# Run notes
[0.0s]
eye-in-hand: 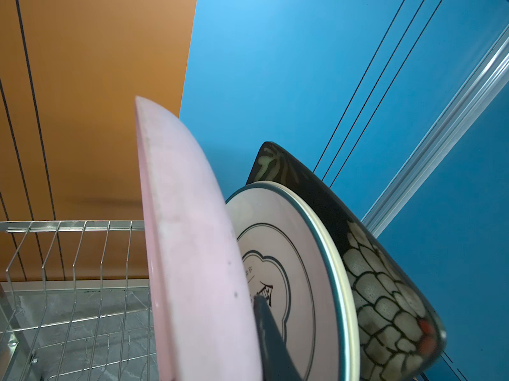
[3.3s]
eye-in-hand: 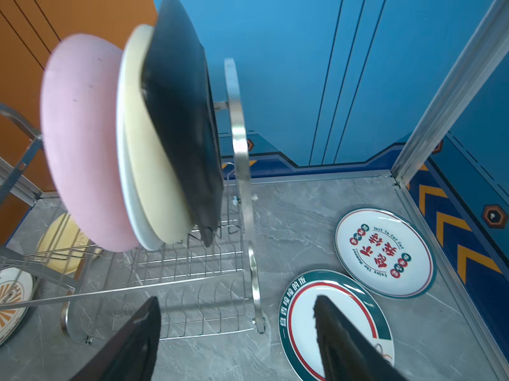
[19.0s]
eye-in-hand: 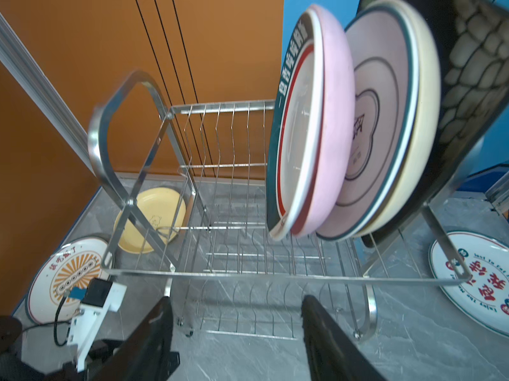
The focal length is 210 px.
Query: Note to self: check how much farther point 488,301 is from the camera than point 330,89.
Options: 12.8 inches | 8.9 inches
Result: 12.8 inches
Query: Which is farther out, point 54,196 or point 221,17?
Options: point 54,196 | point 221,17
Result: point 54,196
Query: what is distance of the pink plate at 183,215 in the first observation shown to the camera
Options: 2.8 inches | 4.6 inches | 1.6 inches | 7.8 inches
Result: 2.8 inches
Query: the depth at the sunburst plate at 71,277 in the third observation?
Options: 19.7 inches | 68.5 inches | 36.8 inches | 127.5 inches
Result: 19.7 inches
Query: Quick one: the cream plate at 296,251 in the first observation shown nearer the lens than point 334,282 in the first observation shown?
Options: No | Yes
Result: No
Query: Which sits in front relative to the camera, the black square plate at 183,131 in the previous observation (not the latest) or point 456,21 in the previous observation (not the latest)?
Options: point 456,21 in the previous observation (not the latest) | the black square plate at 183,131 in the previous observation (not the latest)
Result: the black square plate at 183,131 in the previous observation (not the latest)
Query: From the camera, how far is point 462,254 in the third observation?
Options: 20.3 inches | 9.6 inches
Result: 20.3 inches
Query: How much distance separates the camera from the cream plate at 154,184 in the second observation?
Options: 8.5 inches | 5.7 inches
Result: 5.7 inches
